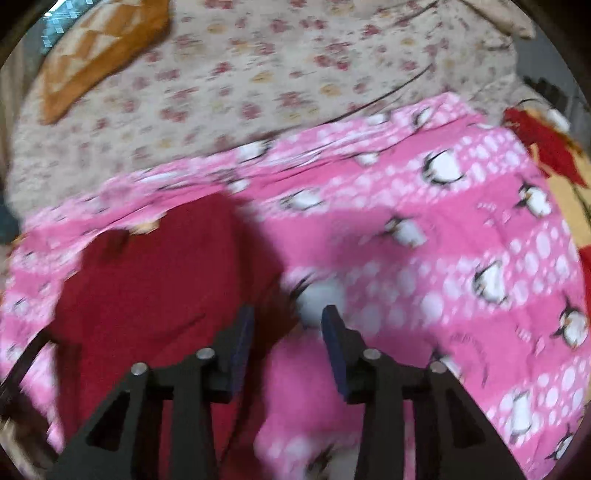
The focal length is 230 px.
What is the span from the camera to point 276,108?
269 millimetres

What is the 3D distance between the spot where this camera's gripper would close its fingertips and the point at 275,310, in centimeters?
5.1

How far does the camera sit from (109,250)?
0.277 meters

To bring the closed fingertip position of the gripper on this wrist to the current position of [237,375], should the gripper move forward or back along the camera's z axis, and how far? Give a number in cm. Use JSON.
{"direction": "back", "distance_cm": 5.2}

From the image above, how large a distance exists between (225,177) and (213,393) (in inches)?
11.36

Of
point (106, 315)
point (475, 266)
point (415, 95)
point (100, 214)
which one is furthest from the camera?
point (100, 214)

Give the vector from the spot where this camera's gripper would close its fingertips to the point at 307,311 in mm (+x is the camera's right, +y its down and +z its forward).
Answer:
(16, 9, 42)

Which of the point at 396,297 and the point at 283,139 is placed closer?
the point at 396,297

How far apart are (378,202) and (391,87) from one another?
19.1 cm

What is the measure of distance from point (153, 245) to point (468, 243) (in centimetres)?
37.5

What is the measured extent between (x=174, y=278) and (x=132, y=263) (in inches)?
4.13

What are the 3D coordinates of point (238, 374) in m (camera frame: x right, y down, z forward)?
(-0.019, 0.048, 0.079)

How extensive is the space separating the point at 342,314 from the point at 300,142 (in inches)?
8.73

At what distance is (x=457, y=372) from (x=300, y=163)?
0.287 m

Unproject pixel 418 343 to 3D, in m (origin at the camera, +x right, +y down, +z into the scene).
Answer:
(0.097, 0.067, 0.135)

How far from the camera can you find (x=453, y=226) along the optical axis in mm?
186

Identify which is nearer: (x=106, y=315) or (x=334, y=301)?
(x=334, y=301)

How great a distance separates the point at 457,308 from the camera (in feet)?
0.462

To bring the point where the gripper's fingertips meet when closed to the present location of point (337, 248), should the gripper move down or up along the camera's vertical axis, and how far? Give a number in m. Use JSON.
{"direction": "up", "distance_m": 0.040}

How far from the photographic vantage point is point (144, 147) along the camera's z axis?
29.6cm

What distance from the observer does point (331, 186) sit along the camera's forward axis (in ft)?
0.890

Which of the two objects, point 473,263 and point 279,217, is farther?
point 279,217

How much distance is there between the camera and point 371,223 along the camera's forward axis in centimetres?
21.6

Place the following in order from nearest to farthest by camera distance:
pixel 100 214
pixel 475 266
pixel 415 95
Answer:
pixel 475 266
pixel 415 95
pixel 100 214

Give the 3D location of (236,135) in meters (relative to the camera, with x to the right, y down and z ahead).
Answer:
(-0.069, -0.164, 0.282)

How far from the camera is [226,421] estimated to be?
125 mm

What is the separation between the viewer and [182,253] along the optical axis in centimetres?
23.9
